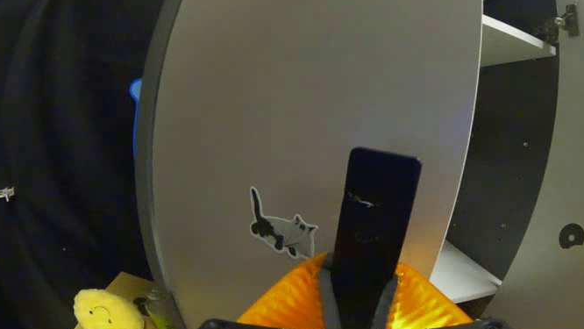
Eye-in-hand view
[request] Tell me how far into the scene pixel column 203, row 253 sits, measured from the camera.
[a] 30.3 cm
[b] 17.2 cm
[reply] b
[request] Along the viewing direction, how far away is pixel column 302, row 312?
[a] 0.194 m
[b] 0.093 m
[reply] b
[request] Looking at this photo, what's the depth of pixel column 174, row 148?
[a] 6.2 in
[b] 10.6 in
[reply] a
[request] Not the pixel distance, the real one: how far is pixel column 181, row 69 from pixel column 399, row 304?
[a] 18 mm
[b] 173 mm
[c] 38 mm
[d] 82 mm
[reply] b
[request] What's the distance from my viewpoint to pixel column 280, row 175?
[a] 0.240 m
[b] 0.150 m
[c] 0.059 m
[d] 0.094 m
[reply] b
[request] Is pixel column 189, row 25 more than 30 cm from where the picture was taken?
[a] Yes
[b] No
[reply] b
